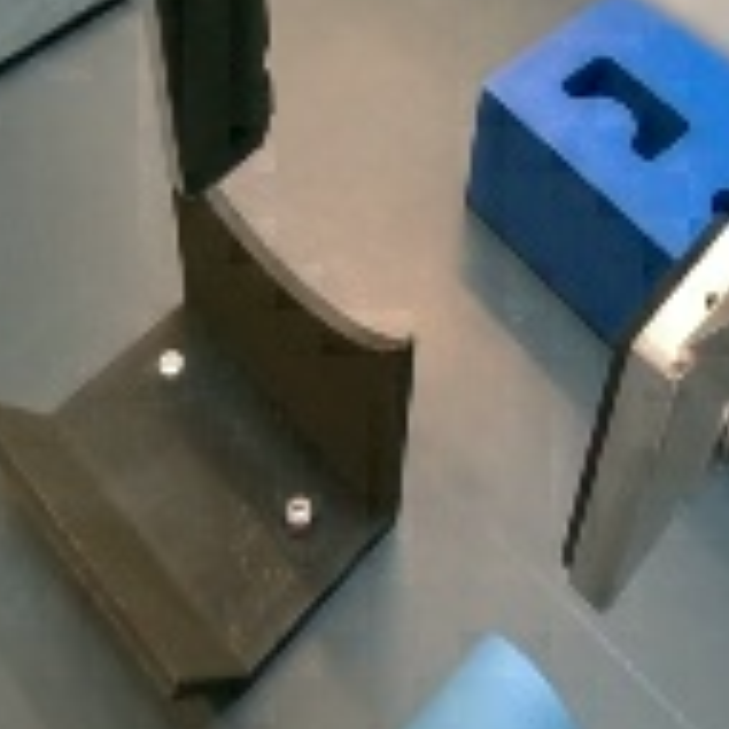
If I'm looking through this camera, how far away is the fixture at (209, 479), in mm? Digits only.
337

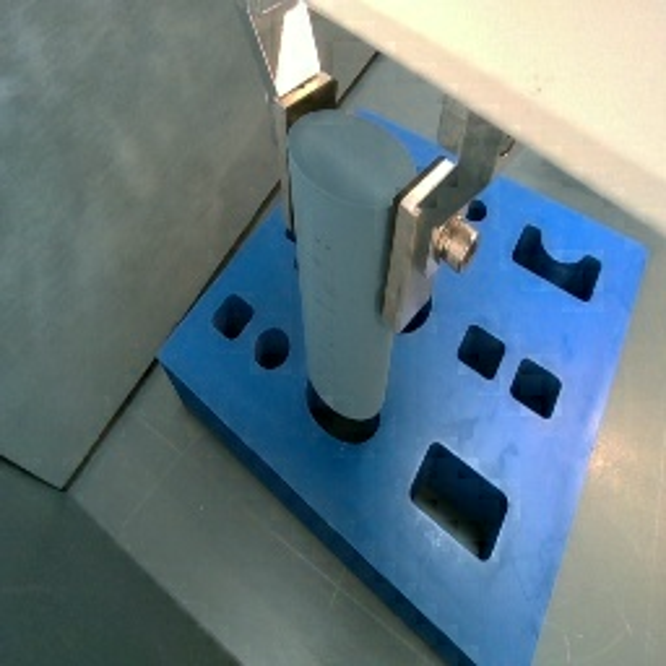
If I'm looking through this camera, how far away is the board at (264, 394), in mm? Digits only.
235

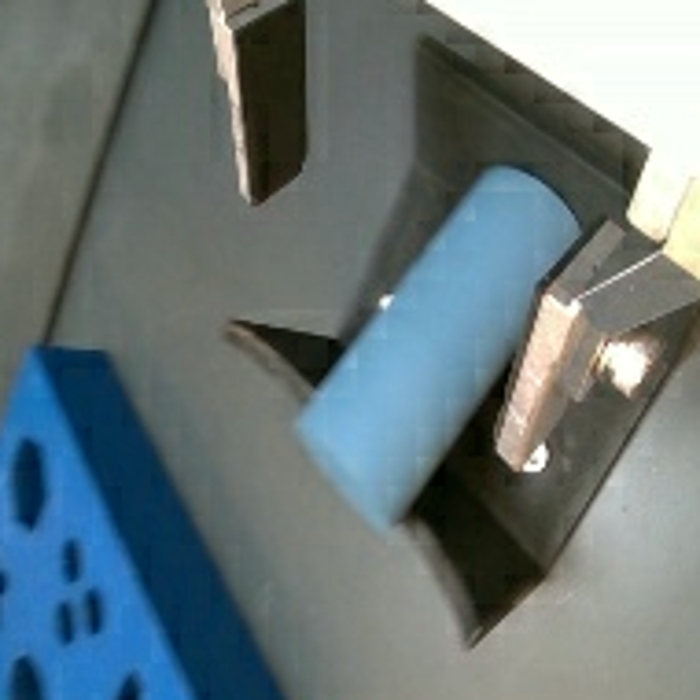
If I'm looking through this camera, how far away is the fixture at (521, 547), in mm? Digits only.
216

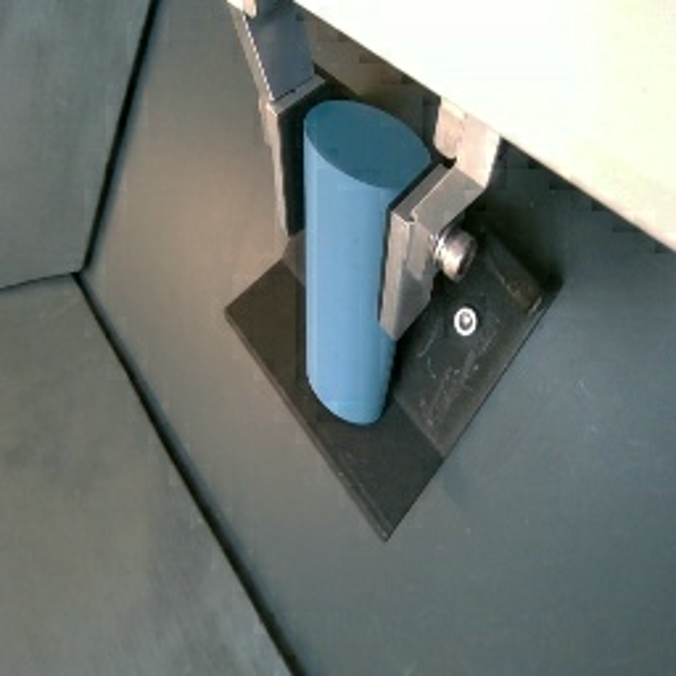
If I'm looking through this camera, how far away is pixel (410, 405), in mm? Digits only.
200

